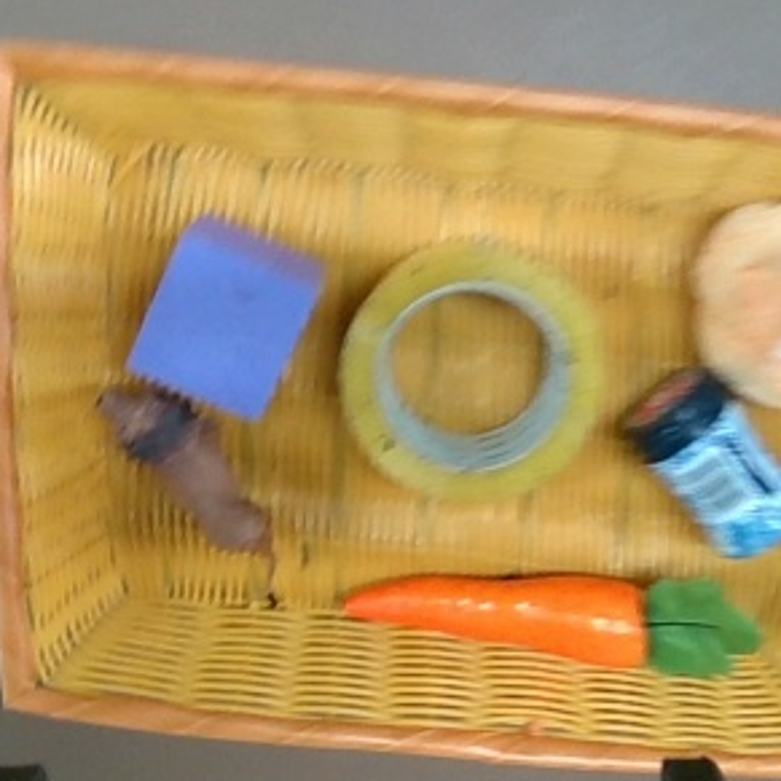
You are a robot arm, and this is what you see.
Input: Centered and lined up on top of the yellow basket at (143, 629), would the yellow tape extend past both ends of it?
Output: no
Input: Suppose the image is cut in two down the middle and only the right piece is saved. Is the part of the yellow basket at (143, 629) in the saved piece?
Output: no
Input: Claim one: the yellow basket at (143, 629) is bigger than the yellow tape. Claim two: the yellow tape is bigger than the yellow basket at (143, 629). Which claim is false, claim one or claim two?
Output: claim two
